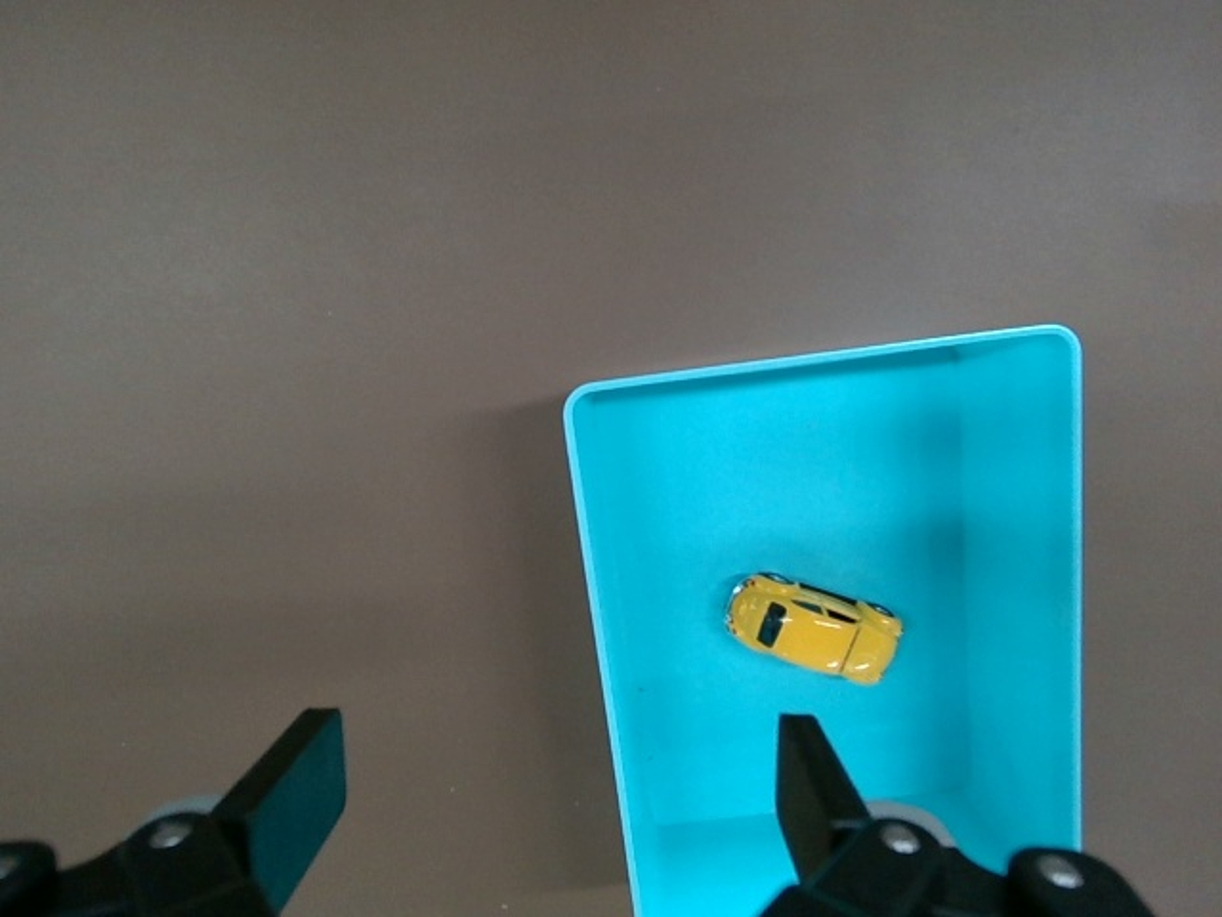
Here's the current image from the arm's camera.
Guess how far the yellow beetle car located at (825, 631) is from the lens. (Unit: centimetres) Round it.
I'd estimate 43 cm.
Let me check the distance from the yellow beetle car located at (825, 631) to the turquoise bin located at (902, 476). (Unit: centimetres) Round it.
Roughly 11 cm in a straight line.
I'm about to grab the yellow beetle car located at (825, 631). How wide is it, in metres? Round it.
The yellow beetle car located at (825, 631): about 0.05 m.
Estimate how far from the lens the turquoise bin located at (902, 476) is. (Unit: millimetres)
Roughly 447 mm from the viewpoint.
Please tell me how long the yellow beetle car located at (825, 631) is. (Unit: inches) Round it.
Probably 4 in.
